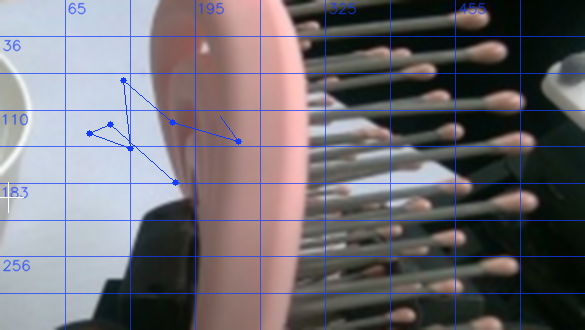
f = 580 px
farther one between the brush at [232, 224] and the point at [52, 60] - The point at [52, 60]
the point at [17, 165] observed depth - 0.176m
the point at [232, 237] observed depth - 0.054m
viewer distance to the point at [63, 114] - 0.368m
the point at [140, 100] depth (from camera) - 0.416m
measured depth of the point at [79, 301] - 0.262m
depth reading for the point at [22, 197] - 0.297m
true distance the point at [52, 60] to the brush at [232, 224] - 0.401m
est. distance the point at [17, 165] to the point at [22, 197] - 0.135m
